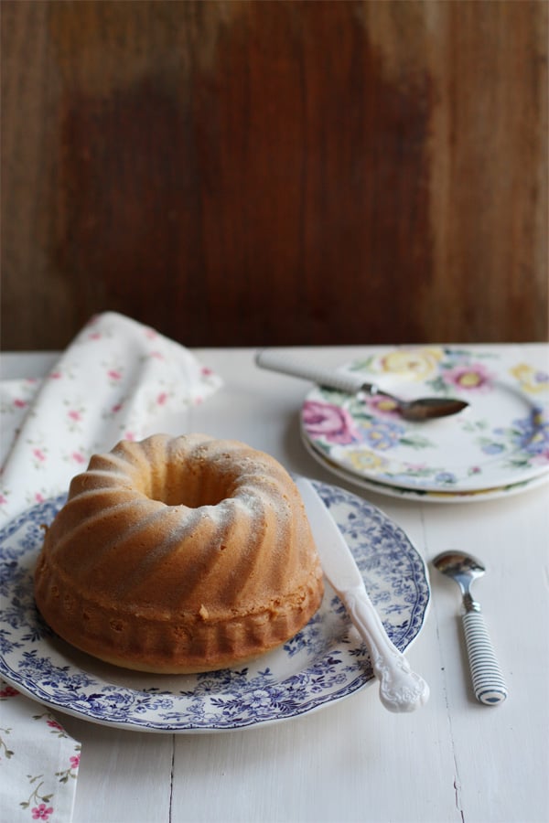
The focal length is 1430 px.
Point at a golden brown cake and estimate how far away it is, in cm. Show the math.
Position in the image: (180, 555)
Opposite edges: (35, 571), (312, 541)
Size in pixels = √((312 − 35)² + (571 − 541)²) = 279 px
Real size ≈ 16.4 cm
Distance from the camera = focal length × real size ÷ size in pixels = 1430 × 16.4 ÷ 279 = 84.1 cm
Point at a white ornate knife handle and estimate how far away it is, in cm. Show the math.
Position in the image: (385, 657)
Opposite edges: (349, 589), (414, 709)
Size in pixels = √((414 − 349)² + (709 − 589)²) = 136 px
Real size ≈ 7.6 cm
Distance from the camera = focal length × real size ÷ size in pixels = 1430 × 7.6 ÷ 136 = 79.9 cm
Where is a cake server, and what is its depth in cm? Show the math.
Position in the image: (361, 607)
Opposite edges: (297, 477), (413, 710)
Size in pixels = √((413 − 297)² + (710 − 477)²) = 260 px
Real size ≈ 15.3 cm
Distance from the camera = focal length × real size ÷ size in pixels = 1430 × 15.3 ÷ 260 = 84.2 cm
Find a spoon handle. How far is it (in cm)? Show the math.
Position in the image: (310, 371)
Opposite edges: (255, 356), (371, 390)
Size in pixels = √((371 − 255)² + (390 − 356)²) = 121 px
Real size ≈ 10.1 cm
Distance from the camera = focal length × real size ÷ size in pixels = 1430 × 10.1 ÷ 121 = 119.4 cm
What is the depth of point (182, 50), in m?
1.394
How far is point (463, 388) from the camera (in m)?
1.212
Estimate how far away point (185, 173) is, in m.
1.450
